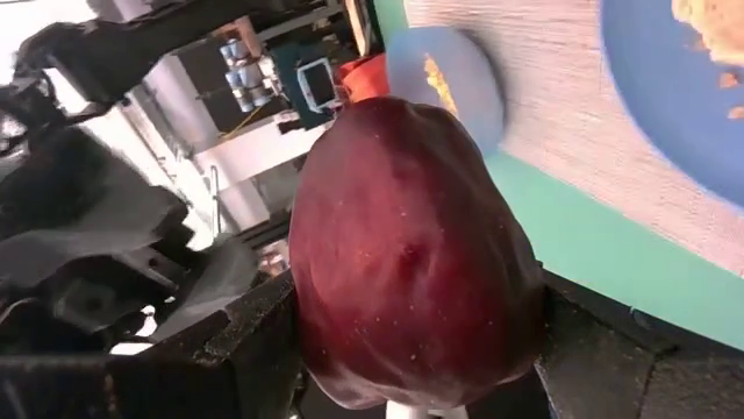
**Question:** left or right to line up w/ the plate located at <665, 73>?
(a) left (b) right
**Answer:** (b) right

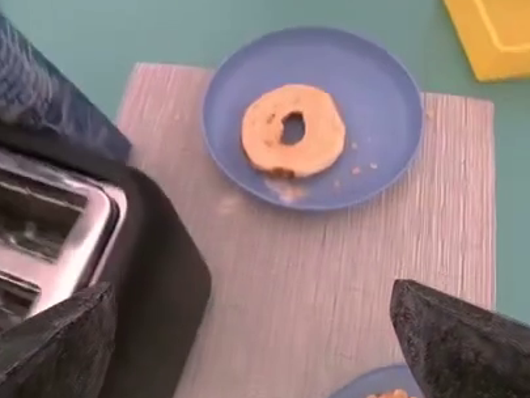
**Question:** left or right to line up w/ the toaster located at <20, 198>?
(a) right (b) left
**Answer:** (b) left

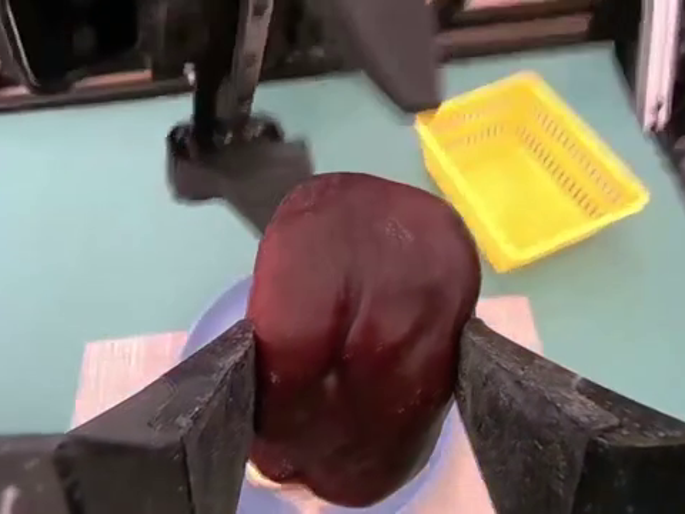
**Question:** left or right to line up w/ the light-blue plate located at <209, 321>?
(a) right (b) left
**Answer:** (b) left

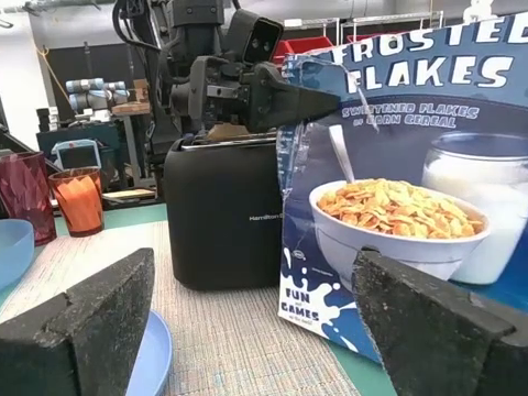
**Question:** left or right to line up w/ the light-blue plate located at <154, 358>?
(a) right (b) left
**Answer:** (b) left

